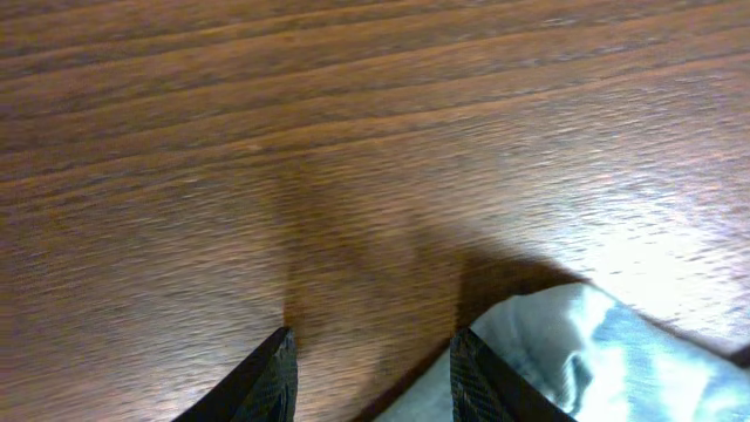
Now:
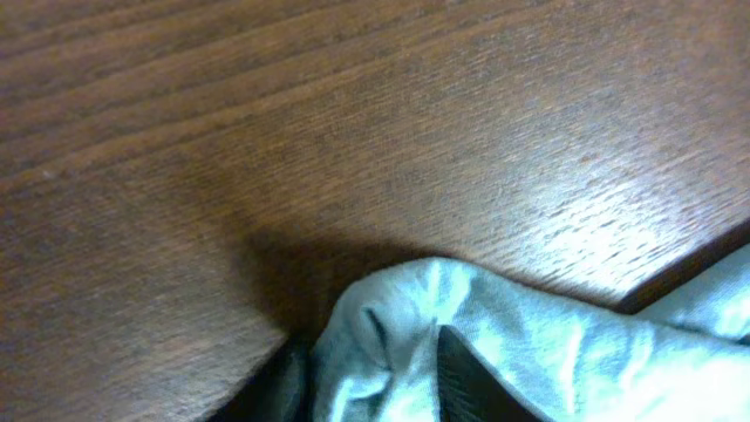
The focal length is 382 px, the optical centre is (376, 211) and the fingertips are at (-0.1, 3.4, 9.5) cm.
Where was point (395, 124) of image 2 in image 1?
[570, 151]
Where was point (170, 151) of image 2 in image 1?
[364, 144]
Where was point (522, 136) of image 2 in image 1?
[681, 180]
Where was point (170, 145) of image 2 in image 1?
[365, 138]
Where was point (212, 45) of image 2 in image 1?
[424, 51]
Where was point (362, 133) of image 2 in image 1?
[539, 154]
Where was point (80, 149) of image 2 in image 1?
[287, 129]
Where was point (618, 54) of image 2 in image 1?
out of view
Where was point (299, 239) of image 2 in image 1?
[456, 244]
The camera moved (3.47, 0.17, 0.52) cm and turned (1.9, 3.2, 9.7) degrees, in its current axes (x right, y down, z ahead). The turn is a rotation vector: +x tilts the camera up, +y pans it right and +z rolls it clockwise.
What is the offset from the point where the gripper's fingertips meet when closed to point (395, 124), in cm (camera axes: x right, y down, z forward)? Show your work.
Match in image 1: (570, 151)
Lens distortion: small
Without the rotation = (570, 151) rotated by (-1.9, -3.2, -9.7) degrees = (532, 136)
Parallax in x = 532 - 395 = 137 px
Pixels from centre = 532 - 376 = 156 px
Depth = (focal length * move right - pixels from centre * move ahead) / parallax = (382 * 3.47 - 156 * 0.52) / 137 = (1325.54 - 81.12) / 137 = 1244.42 / 137 = 9.1 cm
Right of the camera = (x - centre x) * depth / focal length = (395 - 376) * 9.1 / 382 = 0.5 cm
Down from the camera = (y - centre y) * depth / focal length = (124 - 211) * 9.1 / 382 = -2.1 cm
From the fingertips = (right, down, depth) - fingertips = (0.5, -2.1, 9.1) - (-0.1, 3.4, 9.5) = (0.6, -5.5, -0.4) cm
Would the fingertips close on that exact spot? no
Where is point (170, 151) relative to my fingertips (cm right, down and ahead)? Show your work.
Match in image 1: (364, 144)
Lens distortion: small
Without the rotation = (364, 144) rotated by (-1.9, -3.2, -9.7) degrees = (333, 161)
Parallax in x = 333 - 170 = 163 px
Pixels from centre = 333 - 376 = -43 px
Depth = (focal length * move right - pixels from centre * move ahead) / parallax = (382 * 3.47 - (-43) * 0.52) / 163 = (1325.54 - (-22.36)) / 163 = 1347.9 / 163 = 8.3 cm
Right of the camera = (x - centre x) * depth / focal length = (170 - 376) * 8.3 / 382 = -4.5 cm
Down from the camera = (y - centre y) * depth / focal length = (151 - 211) * 8.3 / 382 = -1.3 cm
From the fingertips = (right, down, depth) - fingertips = (-4.5, -1.3, 8.3) - (-0.1, 3.4, 9.5) = (-4.4, -4.7, -1.2) cm
Would the fingertips close on that exact spot? no
